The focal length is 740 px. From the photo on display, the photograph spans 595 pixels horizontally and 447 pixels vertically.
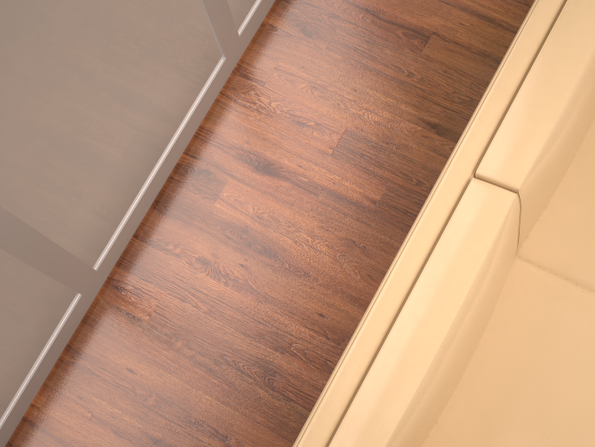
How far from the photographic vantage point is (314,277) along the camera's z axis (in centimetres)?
267

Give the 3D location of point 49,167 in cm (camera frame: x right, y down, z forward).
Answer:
(-70, -15, 215)

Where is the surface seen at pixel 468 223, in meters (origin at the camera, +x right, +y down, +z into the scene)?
(0.42, 0.00, 1.82)

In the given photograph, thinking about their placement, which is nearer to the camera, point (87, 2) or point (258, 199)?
point (87, 2)

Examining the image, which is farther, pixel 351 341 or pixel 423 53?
pixel 423 53

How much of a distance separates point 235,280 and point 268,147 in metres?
0.53

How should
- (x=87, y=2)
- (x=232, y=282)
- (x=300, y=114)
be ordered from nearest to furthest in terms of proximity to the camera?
(x=87, y=2) < (x=232, y=282) < (x=300, y=114)

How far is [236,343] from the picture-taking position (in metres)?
2.63

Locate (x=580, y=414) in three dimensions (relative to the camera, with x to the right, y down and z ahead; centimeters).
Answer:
(80, 54, 201)

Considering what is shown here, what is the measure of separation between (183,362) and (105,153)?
2.55ft

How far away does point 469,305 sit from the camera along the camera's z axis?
1.77 metres

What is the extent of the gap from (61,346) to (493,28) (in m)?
2.00

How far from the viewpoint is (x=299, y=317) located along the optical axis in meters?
2.63

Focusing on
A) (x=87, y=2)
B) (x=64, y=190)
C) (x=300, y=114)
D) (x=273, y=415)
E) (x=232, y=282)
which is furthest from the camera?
(x=300, y=114)

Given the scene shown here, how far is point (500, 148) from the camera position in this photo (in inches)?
73.8

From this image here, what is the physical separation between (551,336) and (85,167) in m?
1.49

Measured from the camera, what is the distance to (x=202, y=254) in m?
2.75

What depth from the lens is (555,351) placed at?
209cm

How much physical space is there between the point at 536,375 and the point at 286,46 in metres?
1.61

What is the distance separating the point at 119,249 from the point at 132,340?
33cm

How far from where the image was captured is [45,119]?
2046mm

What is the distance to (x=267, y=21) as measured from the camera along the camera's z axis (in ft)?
9.93
